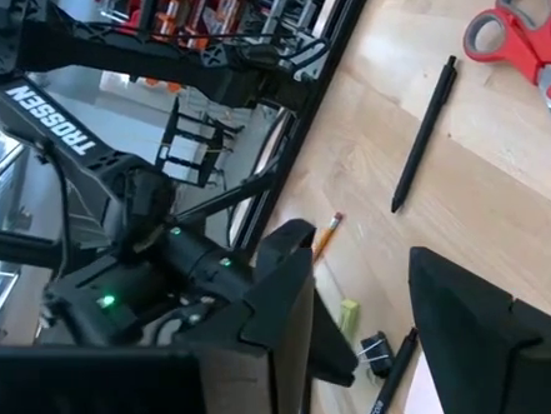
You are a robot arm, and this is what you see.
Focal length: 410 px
Operator: To decrease the gap between the red-handled scissors at (527,49) and the pencil at (327,232) by moving only the red-handled scissors at (527,49), do I sweep it left or right in the image?
Robot: left
Operator: A helper must lay a rope straight from the camera to one object. Which requires the shortest rope, the pencil at (327,232) or the red-handled scissors at (527,49)?
Robot: the red-handled scissors
Operator: After spinning the image a half circle, would the red-handled scissors at (527,49) lie left or right of centre?
Robot: left
